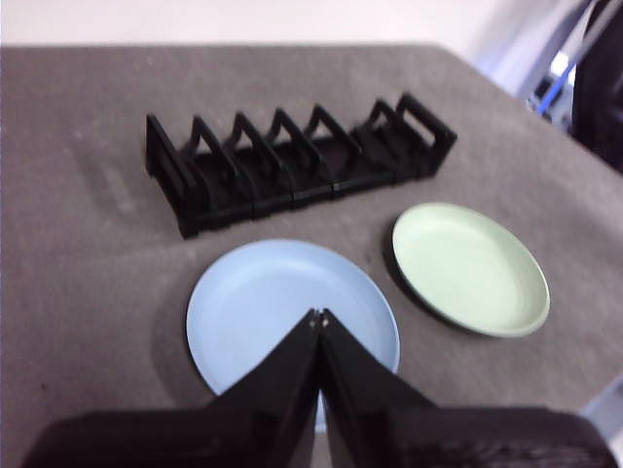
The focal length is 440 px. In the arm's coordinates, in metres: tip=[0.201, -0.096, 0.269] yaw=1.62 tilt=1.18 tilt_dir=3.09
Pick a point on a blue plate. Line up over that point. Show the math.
Blue plate: at (283, 312)
Going straight down, the gripper lands: below the picture
Gap right in the picture: about 0.027 m
Gap up in the picture: about 0.199 m
Picture right, in the arm's axes = (cos(yaw), sin(yaw)) = (cos(1.62), sin(1.62)) = (-0.049, 0.999)
Picture up, in the arm's axes = (-sin(yaw), cos(yaw)) = (-0.999, -0.049)
Move = gap right * picture right + gap up * picture up = 0.027 * (-0.049, 0.999) + 0.199 * (-0.999, -0.049) = (-0.200, 0.017) m
Goal = tip + move = (0.201, -0.096) + (-0.200, 0.017) = (0.001, -0.079) m
Length of the move = sqrt((-0.200)^2 + 0.017^2) = 0.201 m
Lined up before moving (within 0.02 m)? 0.201 >= 0.02, so no
